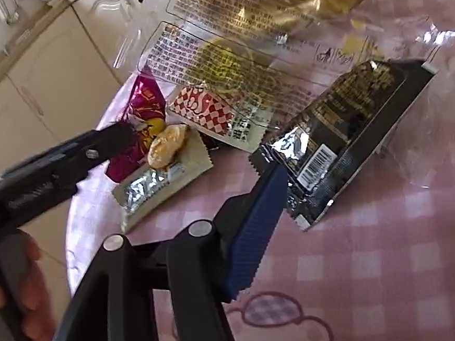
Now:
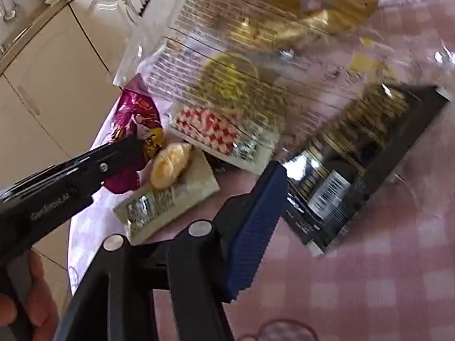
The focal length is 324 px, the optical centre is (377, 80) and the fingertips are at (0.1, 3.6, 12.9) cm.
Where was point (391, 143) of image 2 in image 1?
[377, 115]
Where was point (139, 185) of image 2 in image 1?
[137, 167]
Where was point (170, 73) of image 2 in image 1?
[167, 55]
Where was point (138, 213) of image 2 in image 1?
[135, 194]
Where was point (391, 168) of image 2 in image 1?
[378, 141]
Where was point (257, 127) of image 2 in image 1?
[251, 106]
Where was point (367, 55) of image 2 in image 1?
[358, 37]
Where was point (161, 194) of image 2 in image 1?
[157, 173]
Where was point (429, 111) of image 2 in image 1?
[416, 85]
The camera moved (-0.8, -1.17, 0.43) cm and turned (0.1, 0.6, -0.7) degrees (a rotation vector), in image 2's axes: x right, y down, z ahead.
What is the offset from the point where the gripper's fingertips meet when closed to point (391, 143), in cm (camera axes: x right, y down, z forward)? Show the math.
In image 1: (377, 115)
Lens distortion: small
Corrected for the turn = (377, 115) rotated by (-0.1, -0.6, 0.7) degrees = (373, 116)
Parallax in y = 116 - 143 = -27 px
Pixels from centre = 116 - 80 = 36 px
Depth = (focal length * move down - pixels from centre * move ahead) / parallax = (324 * (-1.17) - 36 * 0.43) / (-27) = (-379.08 - 15.48) / (-27) = -394.56 / (-27) = 14.6 cm
Right of the camera = (x - centre x) * depth / focal length = (391 - 377) * 14.6 / 324 = 0.6 cm
Down from the camera = (y - centre y) * depth / focal length = (143 - 80) * 14.6 / 324 = 2.8 cm
Offset = (right, down, depth) - fingertips = (0.6, 2.8, 14.6) - (0.1, 3.6, 12.9) = (0.5, -0.8, 1.7) cm
Between the fingers? no
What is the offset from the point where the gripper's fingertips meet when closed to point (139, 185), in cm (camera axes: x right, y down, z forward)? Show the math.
In image 1: (137, 167)
Lens distortion: too large to triangulate
Depth: about 16.1 cm
Right of the camera: about -15.6 cm
Down from the camera: about 6.9 cm
Offset = (right, down, depth) - fingertips = (-15.6, 6.9, 16.1) - (0.1, 3.6, 12.9) = (-15.7, 3.3, 3.2) cm
Between the fingers? no
